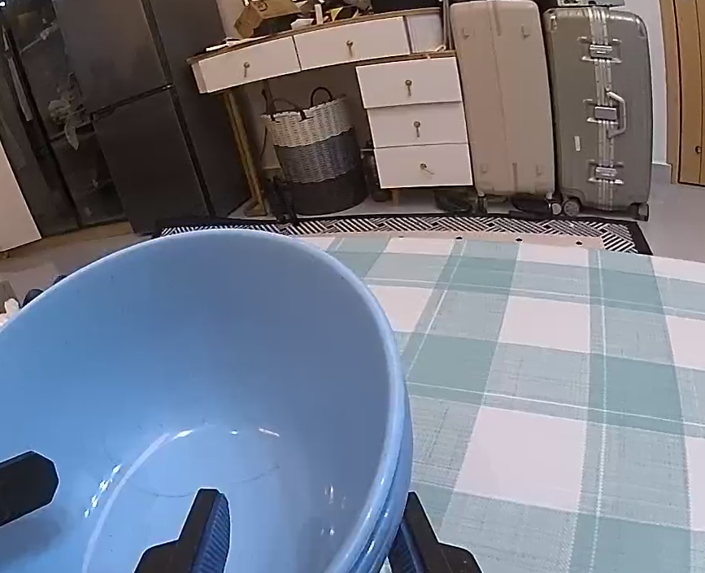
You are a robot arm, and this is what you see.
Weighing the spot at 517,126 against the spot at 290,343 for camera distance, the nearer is the spot at 290,343.
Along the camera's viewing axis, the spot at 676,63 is 1.80 m out.
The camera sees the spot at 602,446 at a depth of 0.31 m.
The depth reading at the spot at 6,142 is 2.51 m.
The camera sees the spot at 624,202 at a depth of 1.73 m.
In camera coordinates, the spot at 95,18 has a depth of 1.87 m.
